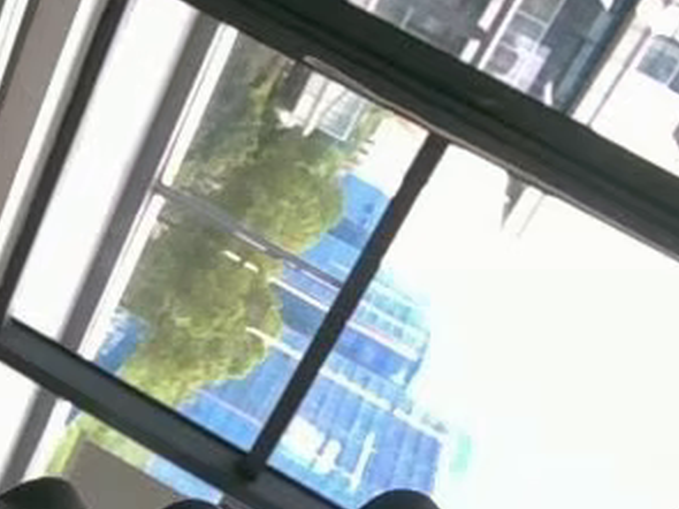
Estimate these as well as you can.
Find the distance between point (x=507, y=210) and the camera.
8.4 feet

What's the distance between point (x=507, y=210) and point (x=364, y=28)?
1.9 feet

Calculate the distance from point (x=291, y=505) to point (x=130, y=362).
2.0 feet

